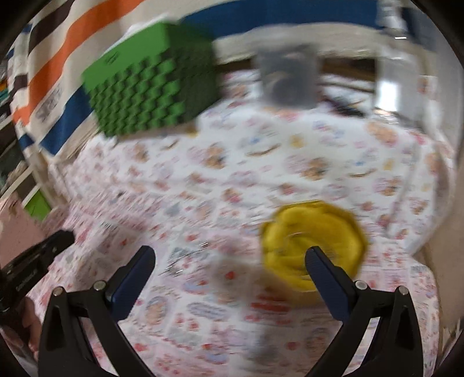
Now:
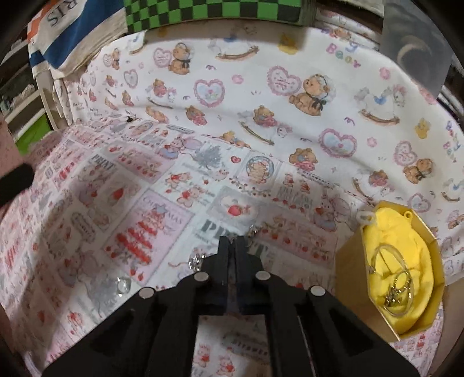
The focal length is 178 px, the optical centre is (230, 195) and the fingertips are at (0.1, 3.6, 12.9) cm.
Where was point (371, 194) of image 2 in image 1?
[289, 201]
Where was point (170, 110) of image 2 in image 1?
[145, 184]
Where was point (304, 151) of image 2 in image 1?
[230, 190]
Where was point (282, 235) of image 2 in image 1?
[219, 245]
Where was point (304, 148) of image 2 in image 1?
[227, 189]
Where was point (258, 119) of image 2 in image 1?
[195, 180]
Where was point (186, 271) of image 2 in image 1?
[166, 276]
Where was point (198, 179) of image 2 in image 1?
[168, 225]
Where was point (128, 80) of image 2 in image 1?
[112, 167]
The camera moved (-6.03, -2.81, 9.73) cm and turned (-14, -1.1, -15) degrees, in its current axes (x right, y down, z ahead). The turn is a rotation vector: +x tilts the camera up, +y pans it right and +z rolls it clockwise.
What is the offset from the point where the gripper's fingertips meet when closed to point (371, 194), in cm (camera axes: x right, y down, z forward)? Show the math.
Same point in image 1: (289, 201)
Lens distortion: too large to triangulate
Depth: about 15.0 cm
Right of the camera: about 15.5 cm
Down from the camera: about -0.1 cm
Offset = (right, down, depth) - fingertips = (15.5, -0.1, 15.0) - (0.1, 3.6, 12.9) = (15.4, -3.7, 2.1) cm
Between the fingers? no
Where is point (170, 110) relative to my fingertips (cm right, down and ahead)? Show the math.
Same point in image 1: (145, 184)
Lens distortion: too large to triangulate
Depth: about 20.2 cm
Right of the camera: about -7.8 cm
Down from the camera: about -11.0 cm
Offset = (right, down, depth) - fingertips = (-7.8, -11.0, 20.2) - (0.1, 3.6, 12.9) = (-7.9, -14.6, 7.3) cm
Between the fingers? no
